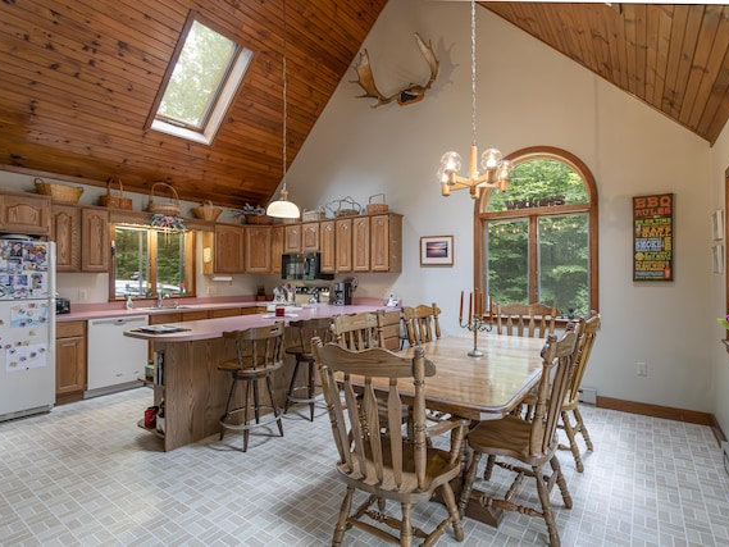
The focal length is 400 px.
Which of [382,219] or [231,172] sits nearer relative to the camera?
[382,219]

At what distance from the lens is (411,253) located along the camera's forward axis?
16.8ft

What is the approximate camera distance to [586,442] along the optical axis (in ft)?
9.32

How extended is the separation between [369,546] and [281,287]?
4.99 m

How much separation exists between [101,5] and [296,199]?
3.29 metres

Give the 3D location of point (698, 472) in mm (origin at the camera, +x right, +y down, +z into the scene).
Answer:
(2176, 1292, 2543)

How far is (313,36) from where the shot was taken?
16.5 feet

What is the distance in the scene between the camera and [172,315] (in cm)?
504

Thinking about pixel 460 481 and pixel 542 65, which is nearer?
pixel 460 481

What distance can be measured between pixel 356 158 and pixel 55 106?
3342mm

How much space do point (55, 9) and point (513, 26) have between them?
4268 mm

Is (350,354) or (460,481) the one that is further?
(460,481)

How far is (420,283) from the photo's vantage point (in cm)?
505

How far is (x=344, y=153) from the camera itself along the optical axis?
19.1ft

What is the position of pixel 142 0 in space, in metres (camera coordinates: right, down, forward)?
(-2.00, -2.47, 3.72)

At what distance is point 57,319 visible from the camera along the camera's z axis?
13.5ft

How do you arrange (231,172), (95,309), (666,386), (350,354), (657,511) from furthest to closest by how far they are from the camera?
(231,172), (95,309), (666,386), (657,511), (350,354)

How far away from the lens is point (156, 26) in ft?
13.0

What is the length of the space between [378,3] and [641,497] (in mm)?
5768

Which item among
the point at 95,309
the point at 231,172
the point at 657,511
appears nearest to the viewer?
the point at 657,511

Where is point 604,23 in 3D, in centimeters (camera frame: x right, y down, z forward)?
(172, -179, 282)

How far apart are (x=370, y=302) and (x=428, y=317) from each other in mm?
2284

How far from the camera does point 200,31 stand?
4464mm
